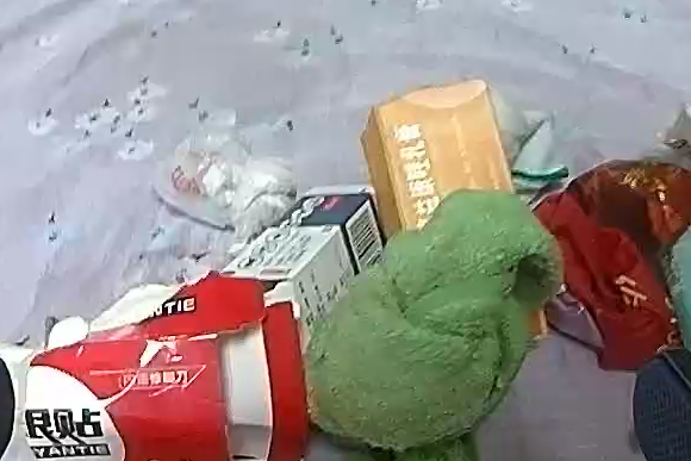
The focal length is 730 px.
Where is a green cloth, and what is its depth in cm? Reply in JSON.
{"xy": [431, 337], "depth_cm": 19.6}
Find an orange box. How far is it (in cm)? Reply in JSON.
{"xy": [437, 153], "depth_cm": 28.7}
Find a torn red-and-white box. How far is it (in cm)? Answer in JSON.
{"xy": [151, 415], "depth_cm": 20.1}
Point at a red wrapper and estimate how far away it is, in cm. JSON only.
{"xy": [622, 254], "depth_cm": 28.6}
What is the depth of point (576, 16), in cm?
51.7
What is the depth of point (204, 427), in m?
0.203
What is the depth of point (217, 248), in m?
0.337
